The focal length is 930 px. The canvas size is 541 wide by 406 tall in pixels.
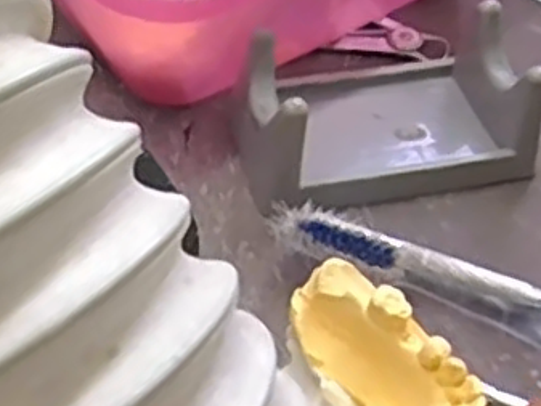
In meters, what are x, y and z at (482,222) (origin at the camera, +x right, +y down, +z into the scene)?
(0.069, 0.006, 0.312)

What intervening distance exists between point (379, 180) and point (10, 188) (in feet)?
0.740

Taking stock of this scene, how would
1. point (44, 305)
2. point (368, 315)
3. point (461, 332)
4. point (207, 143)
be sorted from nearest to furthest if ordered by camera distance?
1. point (44, 305)
2. point (368, 315)
3. point (461, 332)
4. point (207, 143)

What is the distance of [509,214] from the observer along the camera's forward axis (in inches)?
12.40

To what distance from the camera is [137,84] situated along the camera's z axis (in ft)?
1.055

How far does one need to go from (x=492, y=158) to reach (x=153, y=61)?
11.8 cm

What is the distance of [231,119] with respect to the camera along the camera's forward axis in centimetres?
32.9

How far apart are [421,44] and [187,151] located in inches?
4.27

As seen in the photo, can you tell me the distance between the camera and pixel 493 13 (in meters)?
0.319

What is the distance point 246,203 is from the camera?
30.3cm

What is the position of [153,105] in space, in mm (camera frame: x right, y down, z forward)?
(-41, -34, 326)

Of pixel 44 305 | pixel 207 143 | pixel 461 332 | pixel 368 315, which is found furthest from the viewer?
pixel 207 143

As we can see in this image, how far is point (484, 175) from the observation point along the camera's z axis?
0.319 meters

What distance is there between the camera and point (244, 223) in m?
0.299

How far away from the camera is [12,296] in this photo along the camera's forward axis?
0.097 metres

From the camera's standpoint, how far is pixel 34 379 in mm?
99

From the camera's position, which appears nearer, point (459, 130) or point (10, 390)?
point (10, 390)

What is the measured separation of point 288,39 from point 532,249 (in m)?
0.115

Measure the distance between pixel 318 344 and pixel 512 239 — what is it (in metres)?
0.092

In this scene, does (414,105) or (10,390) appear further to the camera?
(414,105)

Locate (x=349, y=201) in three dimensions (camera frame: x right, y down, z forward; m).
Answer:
(0.025, -0.001, 0.309)

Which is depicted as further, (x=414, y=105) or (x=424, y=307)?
(x=414, y=105)

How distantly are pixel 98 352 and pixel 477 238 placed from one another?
223 mm
